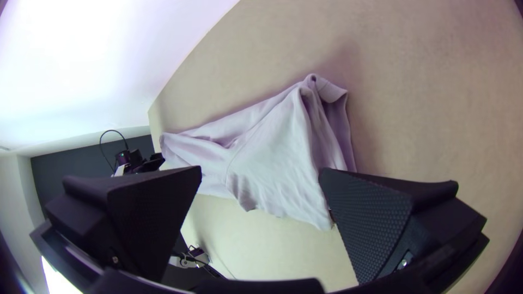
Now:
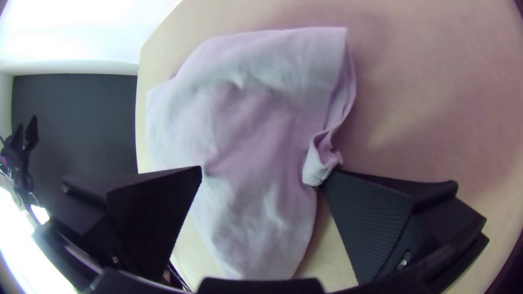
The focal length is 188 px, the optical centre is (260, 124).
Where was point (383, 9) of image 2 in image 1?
[253, 76]
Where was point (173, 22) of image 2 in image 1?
[171, 93]
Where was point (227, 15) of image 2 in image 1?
[202, 89]
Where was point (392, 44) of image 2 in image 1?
[258, 90]
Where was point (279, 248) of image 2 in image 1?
[247, 183]
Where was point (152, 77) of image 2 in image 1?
[167, 132]
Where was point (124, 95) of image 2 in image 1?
hidden
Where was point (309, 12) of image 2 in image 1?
[232, 85]
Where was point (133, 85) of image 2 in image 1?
[144, 144]
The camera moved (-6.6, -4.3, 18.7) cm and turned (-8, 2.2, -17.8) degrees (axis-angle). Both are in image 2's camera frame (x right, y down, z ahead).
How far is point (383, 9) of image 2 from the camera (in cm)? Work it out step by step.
Same point in image 1: (253, 76)
Lens distortion: too large to triangulate
Depth by eye ≈ 7.8 cm
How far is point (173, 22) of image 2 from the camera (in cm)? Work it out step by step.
Same point in image 1: (171, 93)
Lens distortion: too large to triangulate
Depth by eye ≈ 31.0 cm
